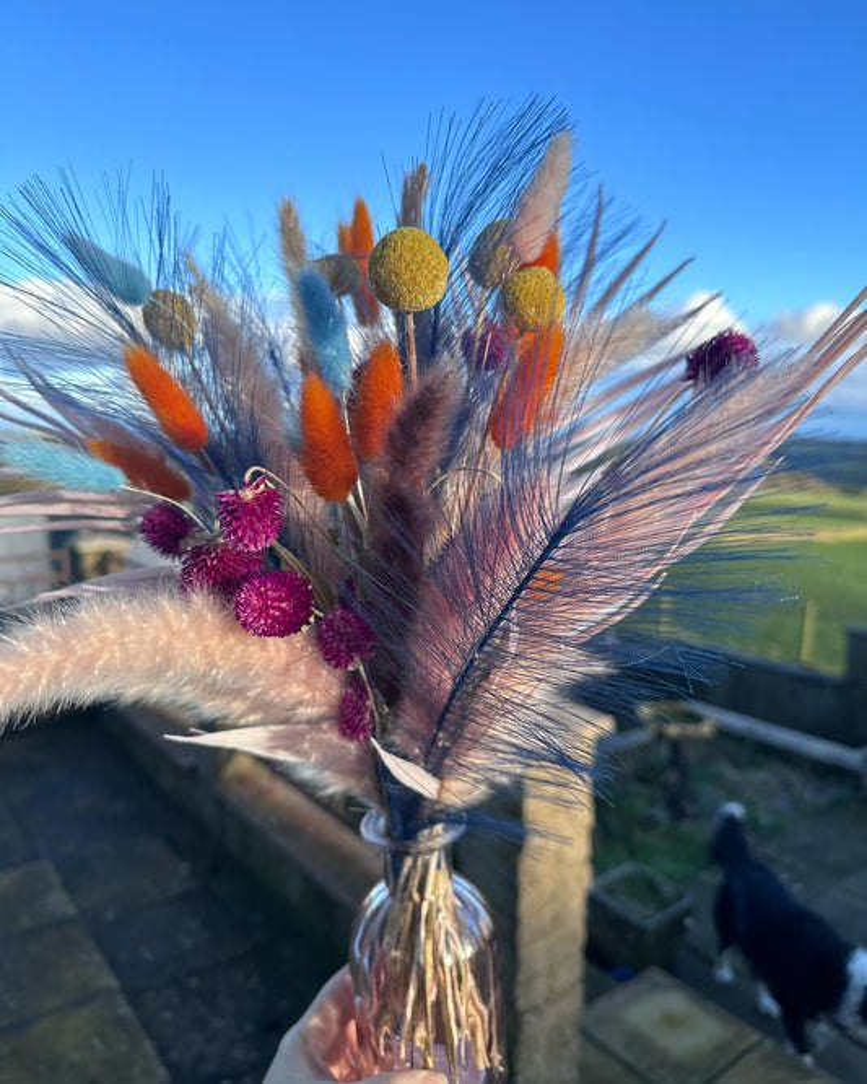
1. Is the yellow craspedia ball @ column 409, row 271 nearer the camera than the glass vase, or is it the reverse?
The yellow craspedia ball
2. How wide is the yellow craspedia ball @ column 409, row 271, for grasping purposes, in inches?
1.0in
3. Exceeds 6in in width: the glass vase? (Y/N)
N
